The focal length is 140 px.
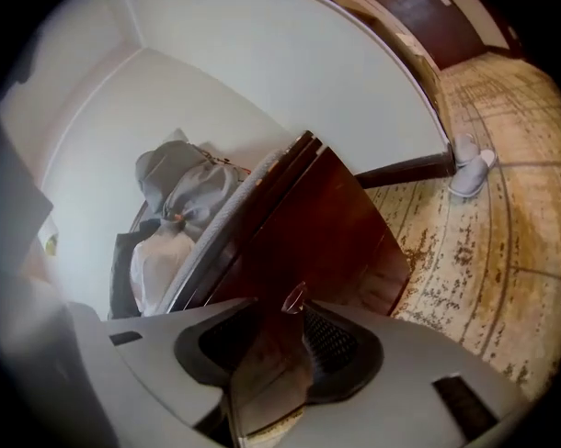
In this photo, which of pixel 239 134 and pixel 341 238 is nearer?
pixel 341 238

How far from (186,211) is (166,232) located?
0.091m

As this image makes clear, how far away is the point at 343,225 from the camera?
0.589 feet

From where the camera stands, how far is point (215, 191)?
0.376m

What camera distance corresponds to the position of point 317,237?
16.8 centimetres

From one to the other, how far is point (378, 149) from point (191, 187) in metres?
0.740

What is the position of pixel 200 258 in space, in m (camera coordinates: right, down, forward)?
(-0.090, 0.038, 0.141)

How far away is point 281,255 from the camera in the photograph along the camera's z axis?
0.511 feet

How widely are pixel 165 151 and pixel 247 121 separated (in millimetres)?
559

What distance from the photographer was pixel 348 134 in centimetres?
55.0

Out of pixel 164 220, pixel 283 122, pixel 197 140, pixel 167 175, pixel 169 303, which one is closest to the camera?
pixel 169 303

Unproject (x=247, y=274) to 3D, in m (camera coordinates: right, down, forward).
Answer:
(-0.036, 0.056, 0.146)

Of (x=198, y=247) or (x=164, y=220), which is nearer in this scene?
(x=198, y=247)

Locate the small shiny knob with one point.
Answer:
(293,299)

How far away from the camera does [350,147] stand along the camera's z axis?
60.3cm

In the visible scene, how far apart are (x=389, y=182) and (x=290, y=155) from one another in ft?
2.277

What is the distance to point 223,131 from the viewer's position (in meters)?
0.666

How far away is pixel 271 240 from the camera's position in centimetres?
15.2
